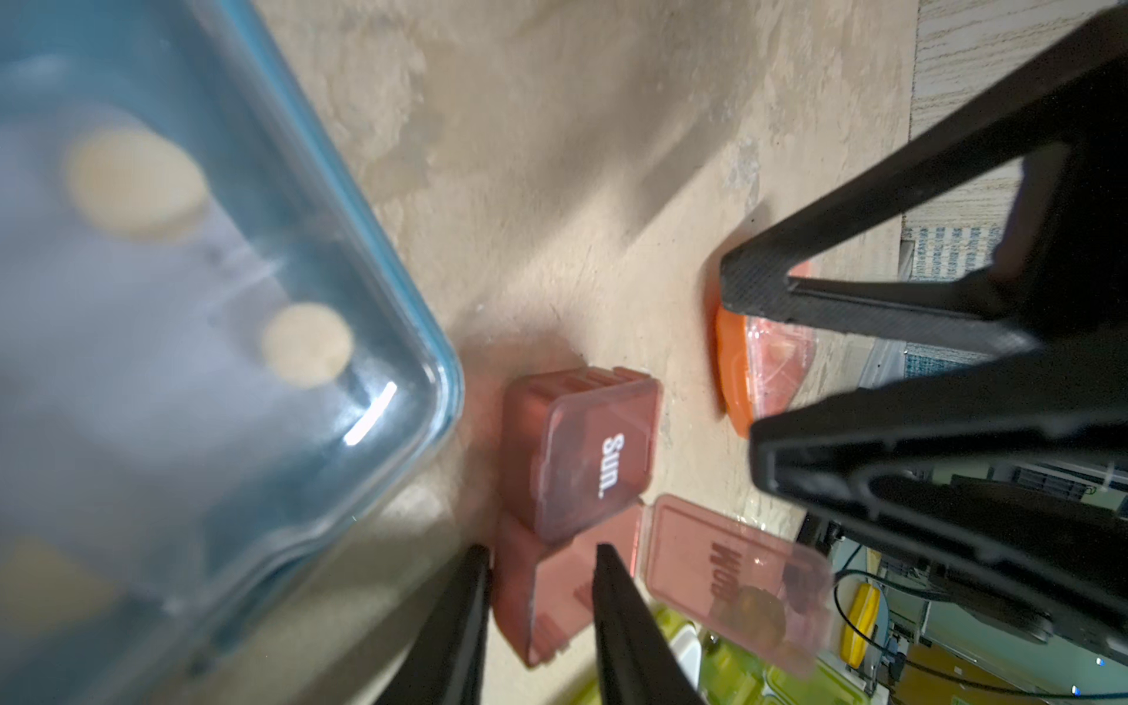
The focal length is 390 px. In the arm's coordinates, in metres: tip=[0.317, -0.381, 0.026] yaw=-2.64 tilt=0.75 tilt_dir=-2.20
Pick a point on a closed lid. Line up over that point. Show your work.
Closed lid: pixel (601, 465)
Going straight down, the gripper lands at: (546, 565)
Gap right in the picture ≈ 0.009 m
Gap up in the picture ≈ 0.025 m
Picture right, in the arm's axes = (cos(yaw), sin(yaw)) = (cos(-2.64), sin(-2.64)) = (-0.877, -0.481)
Picture up, in the arm's axes = (-sin(yaw), cos(yaw)) = (0.481, -0.877)
Move = gap right · picture right + gap up · picture up = 0.009 · (-0.877, -0.481) + 0.025 · (0.481, -0.877) = (0.004, -0.026) m
Target = tip + move = (0.317, -0.381) + (0.004, -0.026) = (0.321, -0.407) m
Distance to move = √(0.004² + (-0.026)²) = 0.026 m
Lined up before the move (within 0.02 m)? 0.026 ≥ 0.02, so no
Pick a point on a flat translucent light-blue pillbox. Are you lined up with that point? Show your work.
Flat translucent light-blue pillbox: pixel (214, 306)
Going straight down, the gripper lands at: (546, 565)
Gap right in the picture ≈ -0.055 m
Gap up in the picture ≈ 0.062 m
Picture right, in the arm's axes = (cos(yaw), sin(yaw)) = (cos(-2.64), sin(-2.64)) = (-0.877, -0.481)
Picture up, in the arm's axes = (-sin(yaw), cos(yaw)) = (0.481, -0.877)
Move = gap right · picture right + gap up · picture up = -0.055 · (-0.877, -0.481) + 0.062 · (0.481, -0.877) = (0.078, -0.028) m
Target = tip + move = (0.317, -0.381) + (0.078, -0.028) = (0.395, -0.409) m
Distance to move = √(0.078² + (-0.028)²) = 0.083 m
Lined up (within 0.02 m)? 0.083 ≥ 0.02, so no
